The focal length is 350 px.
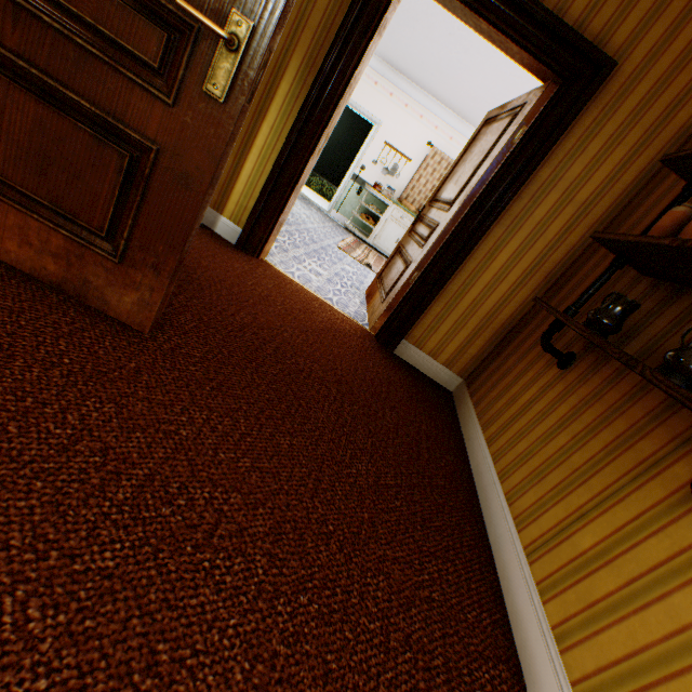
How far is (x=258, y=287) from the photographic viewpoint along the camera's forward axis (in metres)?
2.62

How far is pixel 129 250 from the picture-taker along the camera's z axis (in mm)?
1366

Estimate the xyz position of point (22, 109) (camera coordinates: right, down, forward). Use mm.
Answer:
(-1087, -793, 1161)

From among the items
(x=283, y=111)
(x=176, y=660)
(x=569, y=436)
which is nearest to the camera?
(x=176, y=660)

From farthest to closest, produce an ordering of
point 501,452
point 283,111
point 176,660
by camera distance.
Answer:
1. point 283,111
2. point 501,452
3. point 176,660

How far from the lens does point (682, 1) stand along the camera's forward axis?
2084 mm

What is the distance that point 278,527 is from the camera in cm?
114

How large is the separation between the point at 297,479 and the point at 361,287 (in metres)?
3.40

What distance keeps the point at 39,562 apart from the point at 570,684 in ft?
5.04

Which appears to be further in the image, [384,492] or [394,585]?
[384,492]

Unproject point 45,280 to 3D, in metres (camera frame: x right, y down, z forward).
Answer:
(-1.24, -0.27, 1.43)

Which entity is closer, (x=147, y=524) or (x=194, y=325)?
(x=147, y=524)

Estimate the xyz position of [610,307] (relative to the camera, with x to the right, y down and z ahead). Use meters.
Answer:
(1.23, -0.18, 1.61)

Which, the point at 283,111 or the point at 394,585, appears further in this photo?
the point at 283,111

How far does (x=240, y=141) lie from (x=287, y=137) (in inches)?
16.4

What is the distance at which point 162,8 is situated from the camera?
3.44ft

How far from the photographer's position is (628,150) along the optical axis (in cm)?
238

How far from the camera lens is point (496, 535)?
170cm

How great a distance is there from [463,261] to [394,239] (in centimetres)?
546

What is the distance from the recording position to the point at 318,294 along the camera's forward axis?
3264 millimetres

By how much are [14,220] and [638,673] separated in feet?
8.33

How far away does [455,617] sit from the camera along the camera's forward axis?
4.11 ft

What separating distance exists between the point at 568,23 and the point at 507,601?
3.29 meters
